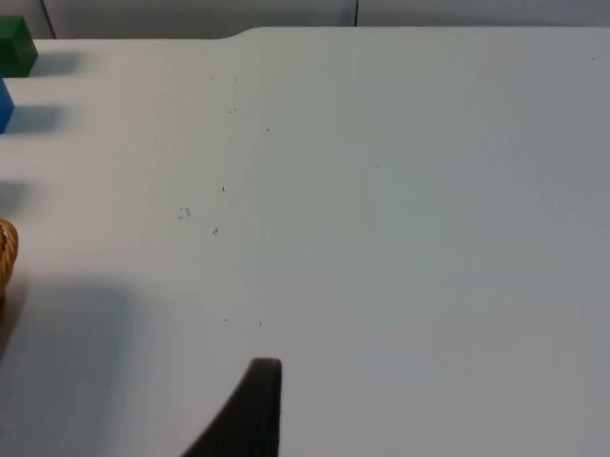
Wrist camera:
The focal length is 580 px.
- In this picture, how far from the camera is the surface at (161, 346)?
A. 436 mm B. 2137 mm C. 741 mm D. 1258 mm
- A. 436 mm
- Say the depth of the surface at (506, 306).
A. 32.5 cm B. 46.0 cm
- B. 46.0 cm
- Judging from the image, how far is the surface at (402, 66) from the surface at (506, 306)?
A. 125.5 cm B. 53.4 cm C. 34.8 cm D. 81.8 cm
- C. 34.8 cm
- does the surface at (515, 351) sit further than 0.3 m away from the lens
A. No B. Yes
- B. Yes
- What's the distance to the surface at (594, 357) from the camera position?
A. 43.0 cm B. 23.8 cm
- A. 43.0 cm
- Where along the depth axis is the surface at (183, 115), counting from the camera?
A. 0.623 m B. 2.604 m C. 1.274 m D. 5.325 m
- A. 0.623 m
